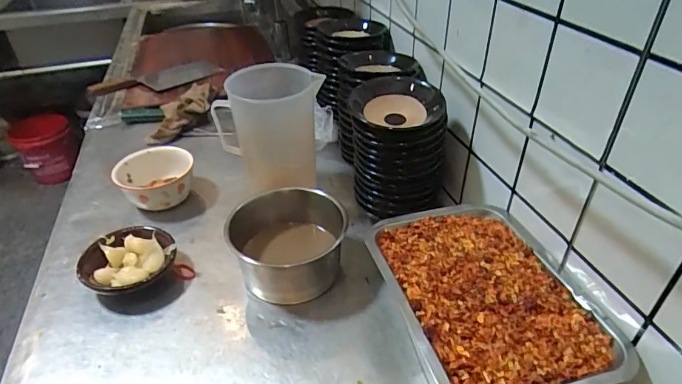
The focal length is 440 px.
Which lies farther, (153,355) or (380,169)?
(380,169)

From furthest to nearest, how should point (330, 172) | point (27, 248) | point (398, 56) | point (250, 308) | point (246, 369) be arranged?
point (27, 248)
point (330, 172)
point (398, 56)
point (250, 308)
point (246, 369)

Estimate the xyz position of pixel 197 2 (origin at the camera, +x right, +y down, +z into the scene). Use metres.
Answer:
(-0.524, -0.690, 1.604)

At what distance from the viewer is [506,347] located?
39.0 cm

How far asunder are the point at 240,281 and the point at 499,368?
35.8 centimetres

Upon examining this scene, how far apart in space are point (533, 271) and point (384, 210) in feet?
0.751

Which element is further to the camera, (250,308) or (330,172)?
(330,172)

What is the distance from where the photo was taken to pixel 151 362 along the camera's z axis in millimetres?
504

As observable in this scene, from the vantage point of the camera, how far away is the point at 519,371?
1.222ft

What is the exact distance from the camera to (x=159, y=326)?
1.782 feet

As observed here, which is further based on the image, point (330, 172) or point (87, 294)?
point (330, 172)

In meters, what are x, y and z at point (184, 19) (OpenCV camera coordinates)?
(-0.606, -0.667, 1.704)

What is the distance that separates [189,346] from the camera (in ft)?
1.723

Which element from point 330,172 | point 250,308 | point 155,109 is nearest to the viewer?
point 250,308

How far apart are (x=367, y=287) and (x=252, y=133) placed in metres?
0.310

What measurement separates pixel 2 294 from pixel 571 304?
1926mm

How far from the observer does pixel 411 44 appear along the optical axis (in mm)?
735

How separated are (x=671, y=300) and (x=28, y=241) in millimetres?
2052

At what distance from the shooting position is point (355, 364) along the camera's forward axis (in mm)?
494

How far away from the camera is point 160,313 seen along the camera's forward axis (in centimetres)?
55.7

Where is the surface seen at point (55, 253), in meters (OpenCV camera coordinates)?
(-0.423, 0.090, 0.651)

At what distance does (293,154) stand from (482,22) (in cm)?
35.9

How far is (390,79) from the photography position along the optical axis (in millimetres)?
633
